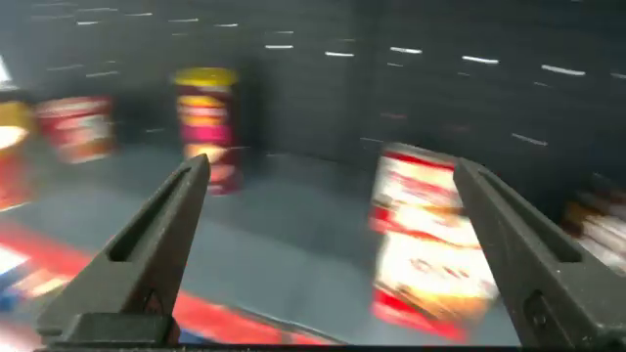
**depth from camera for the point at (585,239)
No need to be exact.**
I'd estimate 43 centimeters.

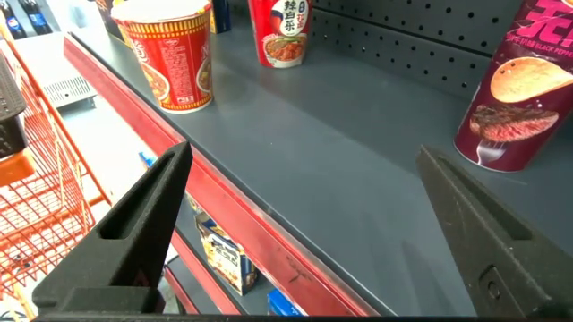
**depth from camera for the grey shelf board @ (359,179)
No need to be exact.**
I'd estimate 29 centimeters.

